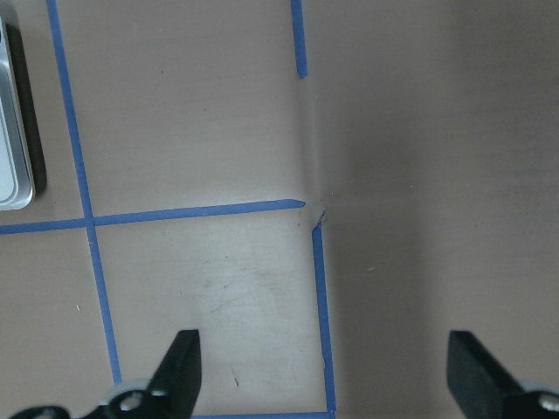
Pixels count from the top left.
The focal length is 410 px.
Prompt: Say the depth of the point at <47, 182>. Use a full sentence.
Response: The picture puts the point at <47, 182> at a depth of 422 mm.

Prompt: Which one's nearer, the point at <23, 393> or the point at <412, 109>? Use a full sentence.
Response: Checking the point at <23, 393> against the point at <412, 109>, the one with less depth is the point at <412, 109>.

Prompt: Need depth of the point at <166, 143> from the camera. Use a full sentence.
Response: The distance from the camera to the point at <166, 143> is 404 mm.

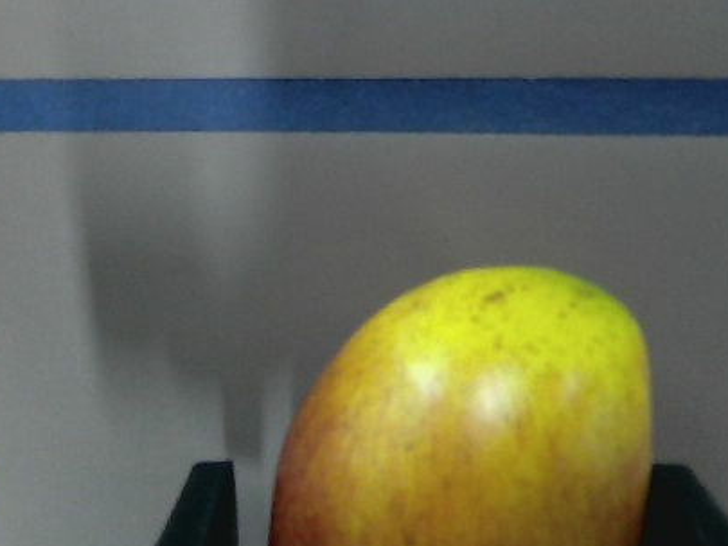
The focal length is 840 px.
Prompt: Say the depth of the point at <182, 329>. Use a full sentence.
Response: The picture puts the point at <182, 329> at a depth of 170 mm.

Prompt: Which one's nearer, the point at <493, 388> or the point at <87, 325>? Use a full sentence.
Response: Checking the point at <493, 388> against the point at <87, 325>, the one with less depth is the point at <493, 388>.

Prompt: Need depth of the point at <430, 347> from the camera. Use a full sentence.
Response: The distance from the camera to the point at <430, 347> is 130 mm.

